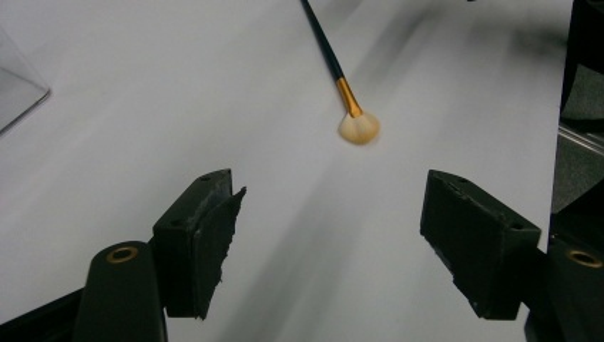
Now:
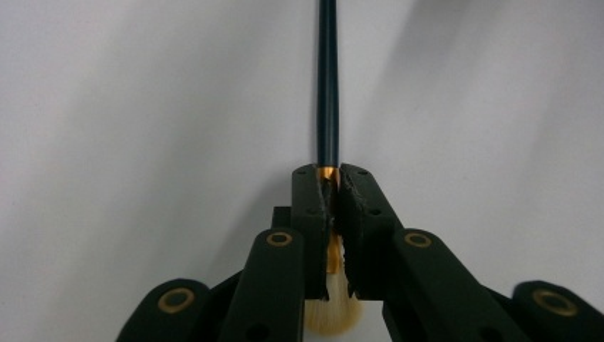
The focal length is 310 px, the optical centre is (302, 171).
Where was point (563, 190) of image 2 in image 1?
[458, 131]
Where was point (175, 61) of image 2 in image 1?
[273, 53]
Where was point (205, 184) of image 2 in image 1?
[283, 99]
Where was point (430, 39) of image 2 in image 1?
[393, 64]
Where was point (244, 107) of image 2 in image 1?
[304, 74]
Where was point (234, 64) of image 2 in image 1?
[300, 58]
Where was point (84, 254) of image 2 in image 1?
[220, 117]
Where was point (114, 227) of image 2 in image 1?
[236, 109]
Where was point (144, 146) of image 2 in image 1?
[255, 81]
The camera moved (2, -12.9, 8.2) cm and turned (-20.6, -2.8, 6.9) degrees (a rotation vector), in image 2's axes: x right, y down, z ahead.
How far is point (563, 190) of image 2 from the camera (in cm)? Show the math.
In image 1: (458, 131)
Lens distortion: small
With the camera's turn undone = (458, 131) rotated by (20.6, 2.8, -6.9) degrees = (486, -21)
Disparity in y = -21 - 190 = -211 px
Pixels from centre = -21 - 171 = -192 px
Depth = (focal length * move down - pixels from centre * move ahead) / disparity = (310 * (-12.9) - (-192) * 8.2) / (-211) = (-3999 - (-1574.4)) / (-211) = -2424.6 / (-211) = 11.5 cm
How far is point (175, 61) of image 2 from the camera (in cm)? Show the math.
In image 1: (273, 53)
Lens distortion: small
With the camera's turn undone = (273, 53) rotated by (20.6, 2.8, -6.9) degrees = (258, -96)
Disparity in y = -96 - 61 = -157 px
Pixels from centre = -96 - 171 = -267 px
Depth = (focal length * move down - pixels from centre * move ahead) / disparity = (310 * (-12.9) - (-267) * 8.2) / (-157) = (-3999 - (-2189.4)) / (-157) = -1809.6 / (-157) = 11.5 cm
